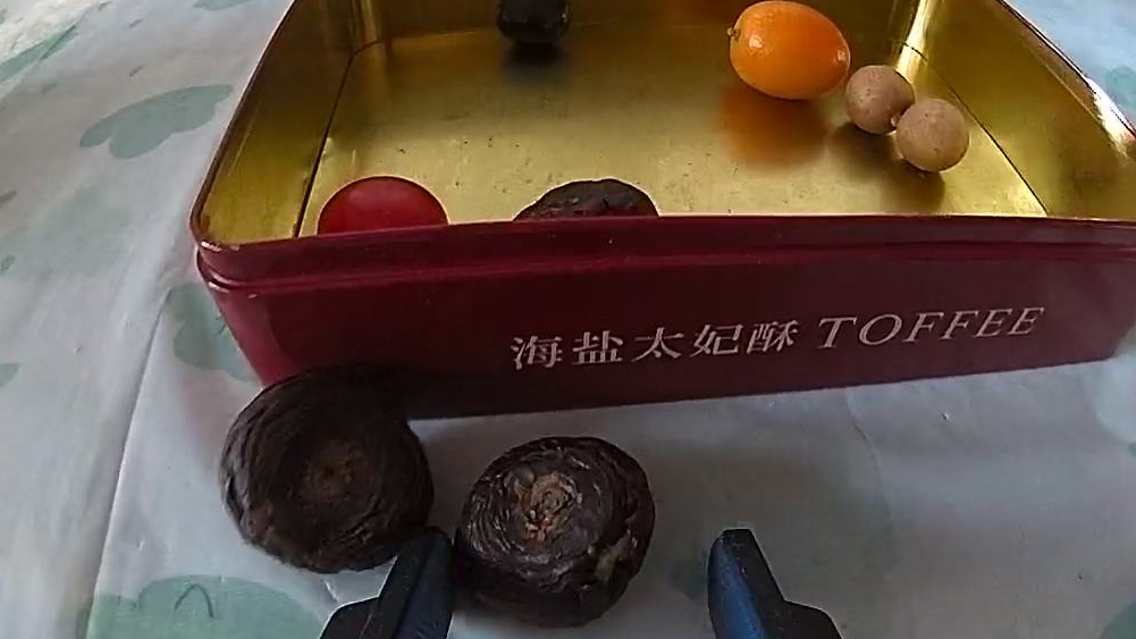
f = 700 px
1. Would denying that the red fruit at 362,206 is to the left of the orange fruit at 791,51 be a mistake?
yes
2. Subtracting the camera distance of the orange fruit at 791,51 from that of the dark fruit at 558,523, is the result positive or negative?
negative
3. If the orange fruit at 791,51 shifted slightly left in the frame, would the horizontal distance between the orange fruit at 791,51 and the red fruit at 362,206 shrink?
yes
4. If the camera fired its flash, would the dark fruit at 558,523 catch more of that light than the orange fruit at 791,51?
yes
